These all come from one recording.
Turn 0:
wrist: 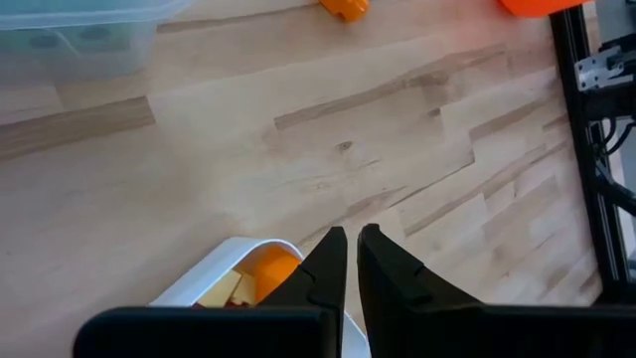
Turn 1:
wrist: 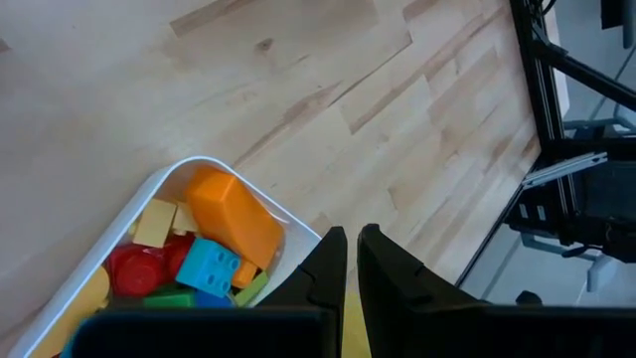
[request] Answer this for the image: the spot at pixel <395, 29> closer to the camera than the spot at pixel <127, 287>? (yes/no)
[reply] no
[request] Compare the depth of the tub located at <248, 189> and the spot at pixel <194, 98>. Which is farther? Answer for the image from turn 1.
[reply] the spot at pixel <194, 98>
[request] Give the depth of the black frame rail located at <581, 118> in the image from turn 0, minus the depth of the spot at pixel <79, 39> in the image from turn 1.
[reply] 34.7 centimetres
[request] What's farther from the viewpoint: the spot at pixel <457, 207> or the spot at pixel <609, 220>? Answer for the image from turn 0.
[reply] the spot at pixel <609, 220>
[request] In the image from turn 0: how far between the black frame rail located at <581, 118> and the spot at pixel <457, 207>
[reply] 34.8 centimetres
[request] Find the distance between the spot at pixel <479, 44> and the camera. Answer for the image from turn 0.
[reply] 45.0 centimetres
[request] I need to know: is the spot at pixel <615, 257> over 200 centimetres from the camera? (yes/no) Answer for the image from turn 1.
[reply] no
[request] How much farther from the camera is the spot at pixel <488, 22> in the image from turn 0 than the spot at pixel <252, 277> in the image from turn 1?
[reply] 19.8 centimetres
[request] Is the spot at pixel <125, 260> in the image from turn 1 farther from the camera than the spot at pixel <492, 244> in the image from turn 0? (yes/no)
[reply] no
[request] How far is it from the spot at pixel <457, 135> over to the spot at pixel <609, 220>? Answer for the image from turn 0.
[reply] 43.1 centimetres
